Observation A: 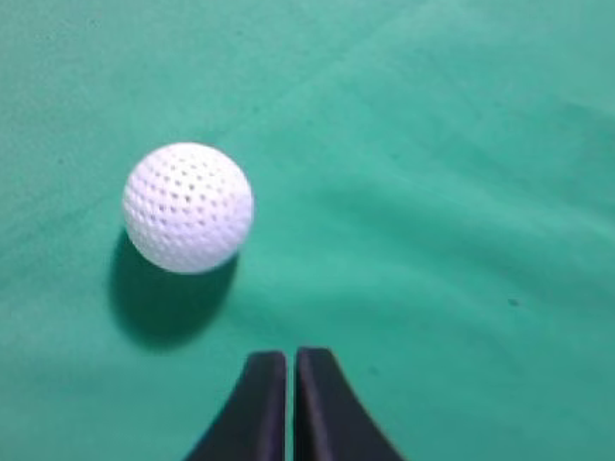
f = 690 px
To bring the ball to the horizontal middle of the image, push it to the right.
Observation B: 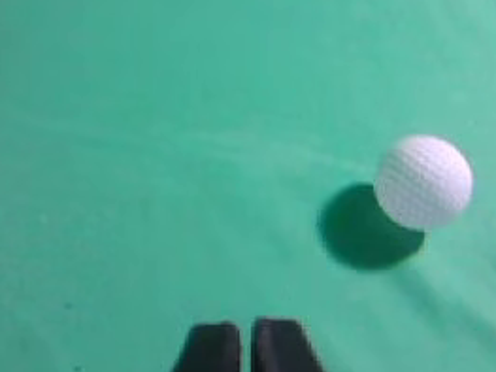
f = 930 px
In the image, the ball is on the right.
